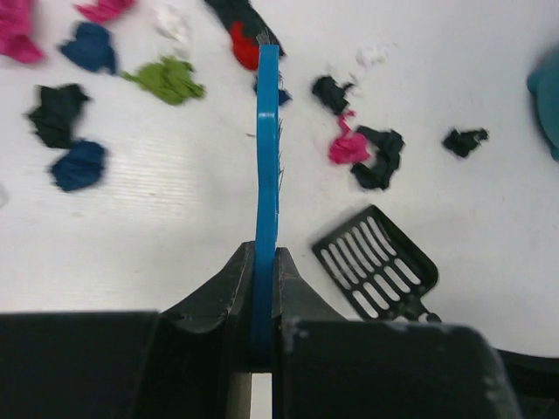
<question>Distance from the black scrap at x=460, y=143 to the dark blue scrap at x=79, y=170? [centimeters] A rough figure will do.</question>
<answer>About 45 centimeters</answer>
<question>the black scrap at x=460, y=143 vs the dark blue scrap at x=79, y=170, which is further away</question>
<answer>The black scrap</answer>
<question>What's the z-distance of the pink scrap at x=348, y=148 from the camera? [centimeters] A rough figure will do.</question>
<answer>About 40 centimeters</answer>
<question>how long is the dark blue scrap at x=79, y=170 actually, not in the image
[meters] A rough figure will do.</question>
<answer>About 0.05 meters</answer>
